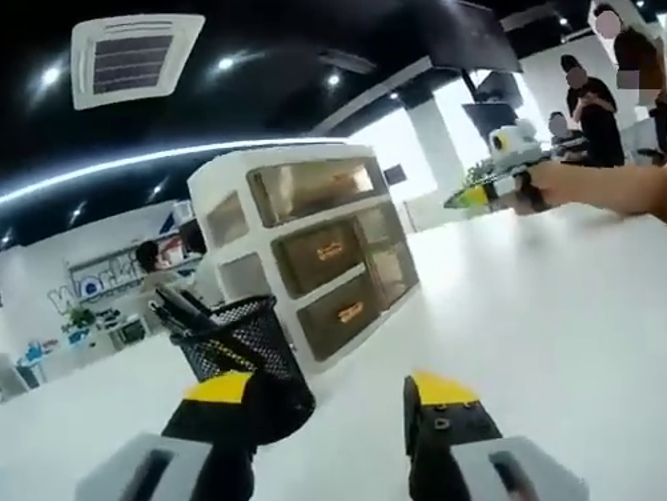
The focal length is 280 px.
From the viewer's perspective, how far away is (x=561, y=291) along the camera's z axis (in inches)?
8.11

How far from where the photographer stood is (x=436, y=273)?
44.5 centimetres

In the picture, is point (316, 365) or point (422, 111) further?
point (422, 111)

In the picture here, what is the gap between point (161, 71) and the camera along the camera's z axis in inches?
60.26

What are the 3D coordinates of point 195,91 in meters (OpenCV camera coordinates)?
(-1.468, -1.673, 2.374)

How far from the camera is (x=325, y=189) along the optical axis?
1.023 feet

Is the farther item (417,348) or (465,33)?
(465,33)

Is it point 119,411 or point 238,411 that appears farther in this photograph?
point 119,411

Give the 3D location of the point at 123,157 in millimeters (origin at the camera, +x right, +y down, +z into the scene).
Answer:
(-2622, -1131, 2649)

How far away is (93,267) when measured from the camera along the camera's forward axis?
3263 millimetres

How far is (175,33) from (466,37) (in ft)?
5.826

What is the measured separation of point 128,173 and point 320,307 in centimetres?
449.2

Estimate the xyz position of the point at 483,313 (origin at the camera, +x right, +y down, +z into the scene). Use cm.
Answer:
(14.9, 6.4, 24.7)

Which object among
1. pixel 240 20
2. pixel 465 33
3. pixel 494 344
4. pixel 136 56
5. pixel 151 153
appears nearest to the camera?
pixel 494 344

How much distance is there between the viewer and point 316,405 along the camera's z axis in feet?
0.680

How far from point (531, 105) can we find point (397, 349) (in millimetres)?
4889

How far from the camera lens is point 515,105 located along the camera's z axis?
135.9cm

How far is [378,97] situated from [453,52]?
3.699m

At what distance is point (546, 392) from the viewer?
0.113 meters

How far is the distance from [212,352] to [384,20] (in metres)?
3.489

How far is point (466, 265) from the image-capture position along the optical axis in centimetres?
42.0

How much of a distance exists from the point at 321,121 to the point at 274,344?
4876 mm

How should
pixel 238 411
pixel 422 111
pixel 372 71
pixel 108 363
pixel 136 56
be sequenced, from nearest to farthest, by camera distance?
pixel 238 411
pixel 108 363
pixel 136 56
pixel 372 71
pixel 422 111
